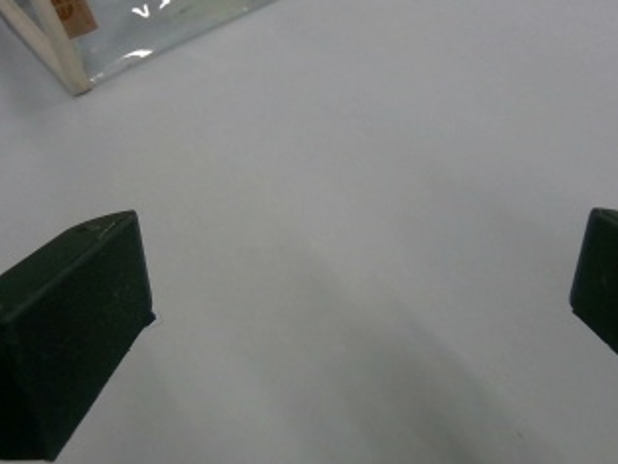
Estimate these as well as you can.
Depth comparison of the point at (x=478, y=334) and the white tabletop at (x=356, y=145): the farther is the white tabletop at (x=356, y=145).
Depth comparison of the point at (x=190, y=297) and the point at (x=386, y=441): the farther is the point at (x=190, y=297).
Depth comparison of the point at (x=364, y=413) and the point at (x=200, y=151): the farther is the point at (x=200, y=151).
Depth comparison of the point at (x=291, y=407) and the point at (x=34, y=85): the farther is the point at (x=34, y=85).
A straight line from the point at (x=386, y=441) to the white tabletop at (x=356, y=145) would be 5 inches long.
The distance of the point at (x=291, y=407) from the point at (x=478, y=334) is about 3 inches.
